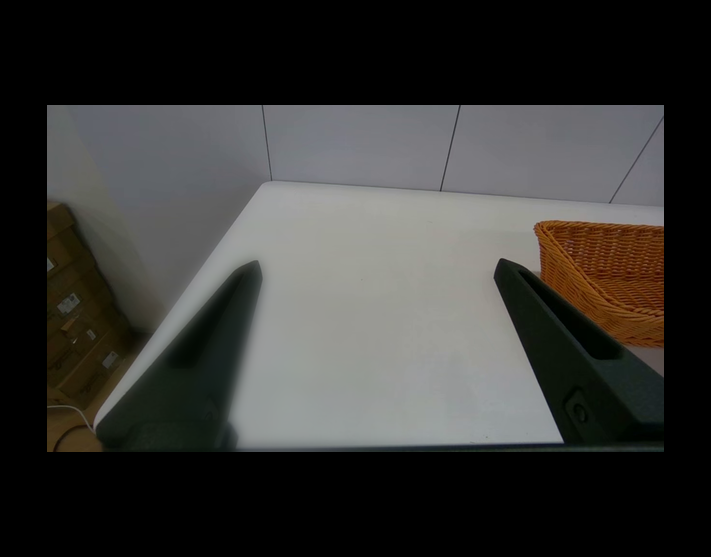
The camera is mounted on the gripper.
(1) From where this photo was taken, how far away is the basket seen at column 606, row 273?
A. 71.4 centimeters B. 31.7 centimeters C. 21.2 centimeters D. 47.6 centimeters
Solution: D.
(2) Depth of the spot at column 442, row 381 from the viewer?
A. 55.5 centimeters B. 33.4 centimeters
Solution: B.
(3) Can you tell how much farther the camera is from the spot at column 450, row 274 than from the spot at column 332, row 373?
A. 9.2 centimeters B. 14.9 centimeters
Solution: B.
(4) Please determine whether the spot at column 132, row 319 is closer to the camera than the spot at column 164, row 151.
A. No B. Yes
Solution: A.
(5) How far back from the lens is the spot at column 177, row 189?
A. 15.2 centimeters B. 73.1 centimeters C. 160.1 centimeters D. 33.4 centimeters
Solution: B.
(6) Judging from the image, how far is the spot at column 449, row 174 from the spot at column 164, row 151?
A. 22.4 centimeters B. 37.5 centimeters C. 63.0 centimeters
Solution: C.
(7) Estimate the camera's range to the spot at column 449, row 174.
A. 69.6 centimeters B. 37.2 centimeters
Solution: A.
